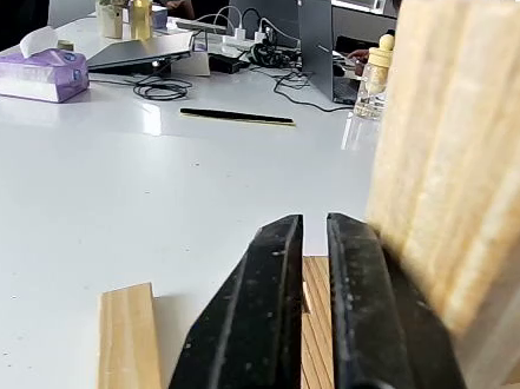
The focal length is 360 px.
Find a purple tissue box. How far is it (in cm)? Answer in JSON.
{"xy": [53, 74], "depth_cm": 57.3}
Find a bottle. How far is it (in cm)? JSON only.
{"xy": [370, 98], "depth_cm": 83.6}
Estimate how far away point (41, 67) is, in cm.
56.4
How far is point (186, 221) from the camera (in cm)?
37.7
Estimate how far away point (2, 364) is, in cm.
21.7
